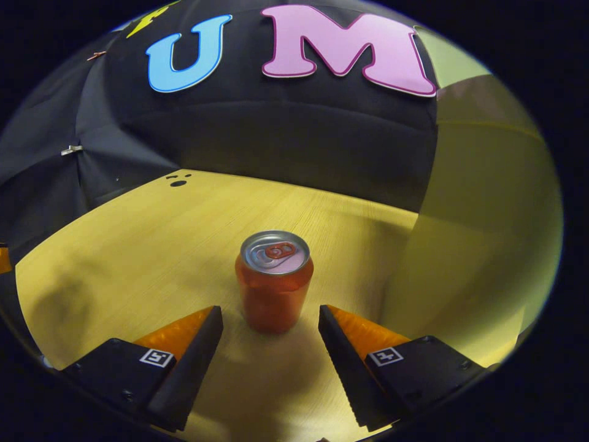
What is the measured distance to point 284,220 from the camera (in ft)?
1.328

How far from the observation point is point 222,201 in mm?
465

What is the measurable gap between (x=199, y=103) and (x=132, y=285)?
53.4 centimetres

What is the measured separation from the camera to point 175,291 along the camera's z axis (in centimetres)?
21.3

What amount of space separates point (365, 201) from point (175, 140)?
0.654 metres

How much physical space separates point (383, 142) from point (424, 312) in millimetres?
400

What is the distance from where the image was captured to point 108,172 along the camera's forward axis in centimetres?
53.1

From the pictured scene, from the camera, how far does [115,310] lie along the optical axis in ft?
0.497

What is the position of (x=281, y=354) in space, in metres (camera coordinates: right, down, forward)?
(-0.008, 0.157, 0.161)

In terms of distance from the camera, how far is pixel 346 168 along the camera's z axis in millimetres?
473

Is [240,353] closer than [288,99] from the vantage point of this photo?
Yes

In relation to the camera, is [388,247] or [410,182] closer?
[388,247]

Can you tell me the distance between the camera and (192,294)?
0.706 ft

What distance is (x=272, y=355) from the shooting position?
15.9cm

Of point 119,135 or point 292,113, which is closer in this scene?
point 292,113

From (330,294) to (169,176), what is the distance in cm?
72.4

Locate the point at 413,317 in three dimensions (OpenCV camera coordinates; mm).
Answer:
(104, 88, 124)

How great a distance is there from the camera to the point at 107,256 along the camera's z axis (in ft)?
0.766

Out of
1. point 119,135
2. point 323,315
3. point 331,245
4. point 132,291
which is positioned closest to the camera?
point 323,315

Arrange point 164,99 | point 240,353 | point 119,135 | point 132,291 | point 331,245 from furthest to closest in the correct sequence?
point 119,135
point 164,99
point 331,245
point 132,291
point 240,353

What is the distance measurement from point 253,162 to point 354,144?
299 mm

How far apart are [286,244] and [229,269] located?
15.3 cm

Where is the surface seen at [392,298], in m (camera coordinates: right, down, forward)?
(0.124, 0.105, 0.203)
